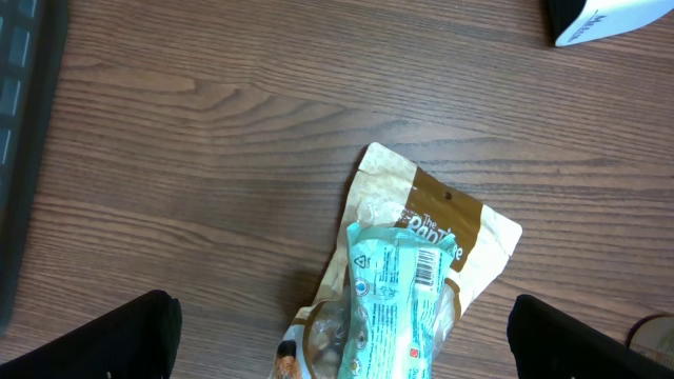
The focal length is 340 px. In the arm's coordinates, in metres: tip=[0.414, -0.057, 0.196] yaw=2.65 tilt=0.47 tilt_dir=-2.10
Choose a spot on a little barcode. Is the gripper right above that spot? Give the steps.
Little barcode: at (427, 263)
Going straight down, the gripper lands at: (332, 232)
Offset right in the image ≈ 0.067 m
Offset up in the image ≈ -0.015 m
Image right, in the arm's axes = (cos(yaw), sin(yaw)) = (cos(2.65), sin(2.65)) = (-0.882, 0.472)
Image up, in the arm's axes = (-sin(yaw), cos(yaw)) = (-0.472, -0.882)
Move = offset right × image right + offset up × image up = 0.067 × (-0.882, 0.472) + (-0.015) × (-0.472, -0.882) = (-0.052, 0.045) m
New position = tip + move = (0.414, -0.057) + (-0.052, 0.045) = (0.362, -0.012) m
Length of the move = √((-0.052)² + 0.045²) = 0.069 m
Lined up (within 0.02 m)? 0.069 ≥ 0.02, so no
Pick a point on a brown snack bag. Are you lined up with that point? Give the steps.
Brown snack bag: at (398, 198)
Going straight down, the gripper lands at: (332, 232)
Offset right in the image ≈ 0.051 m
Offset up in the image ≈ 0.030 m
Image right, in the arm's axes = (cos(yaw), sin(yaw)) = (cos(2.65), sin(2.65)) = (-0.882, 0.472)
Image up, in the arm's axes = (-sin(yaw), cos(yaw)) = (-0.472, -0.882)
Move = offset right × image right + offset up × image up = 0.051 × (-0.882, 0.472) + 0.030 × (-0.472, -0.882) = (-0.059, -0.002) m
New position = tip + move = (0.414, -0.057) + (-0.059, -0.002) = (0.355, -0.059) m
Length of the move = √((-0.059)² + (-0.002)²) = 0.059 m
Lined up (within 0.02 m)? 0.059 ≥ 0.02, so no
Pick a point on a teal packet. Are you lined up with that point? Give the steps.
Teal packet: at (398, 266)
Going straight down, the gripper lands at: (332, 232)
Offset right in the image ≈ 0.047 m
Offset up in the image ≈ -0.018 m
Image right, in the arm's axes = (cos(yaw), sin(yaw)) = (cos(2.65), sin(2.65)) = (-0.882, 0.472)
Image up, in the arm's axes = (-sin(yaw), cos(yaw)) = (-0.472, -0.882)
Move = offset right × image right + offset up × image up = 0.047 × (-0.882, 0.472) + (-0.018) × (-0.472, -0.882) = (-0.033, 0.038) m
New position = tip + move = (0.414, -0.057) + (-0.033, 0.038) = (0.381, -0.019) m
Length of the move = √((-0.033)² + 0.038²) = 0.050 m
Lined up (within 0.02 m)? 0.050 ≥ 0.02, so no
